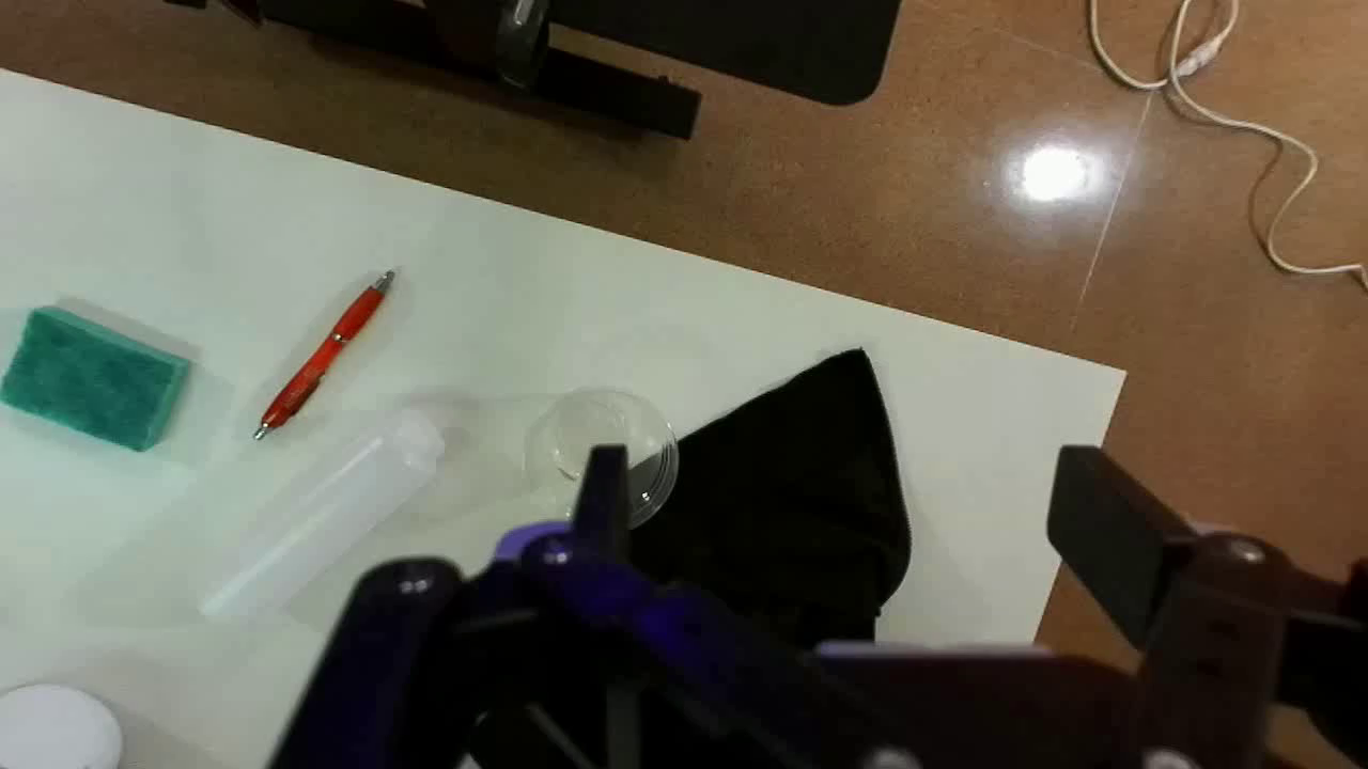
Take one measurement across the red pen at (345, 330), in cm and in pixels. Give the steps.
Actual size ~ 13.9 cm
Endpoints: (258, 439), (394, 271)
Size in the image = sqrt((394 - 258)**2 + (439 - 271)**2) = 216 px
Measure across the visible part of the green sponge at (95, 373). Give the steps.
Actual size ~ 6.1 cm
Endpoints: (73, 427), (113, 331)
Size in the image = sqrt((113 - 73)**2 + (427 - 331)**2) = 104 px
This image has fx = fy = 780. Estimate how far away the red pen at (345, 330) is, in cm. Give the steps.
Distance from the camera = focal length * actual size / size in the image = 780 * 13.9 / 216 = 50.2 cm
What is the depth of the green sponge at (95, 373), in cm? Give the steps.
Distance from the camera = focal length * actual size / size in the image = 780 * 6.1 / 104 = 45.8 cm
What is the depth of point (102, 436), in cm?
46.8
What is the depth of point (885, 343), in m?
0.596
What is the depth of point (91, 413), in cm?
46.4
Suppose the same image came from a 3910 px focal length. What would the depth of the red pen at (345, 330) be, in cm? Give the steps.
Distance from the camera = focal length * actual size / size in the image = 3910 * 13.9 / 216 = 251.6 cm
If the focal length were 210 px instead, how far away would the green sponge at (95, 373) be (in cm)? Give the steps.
Distance from the camera = focal length * actual size / size in the image = 210 * 6.1 / 104 = 12.3 cm
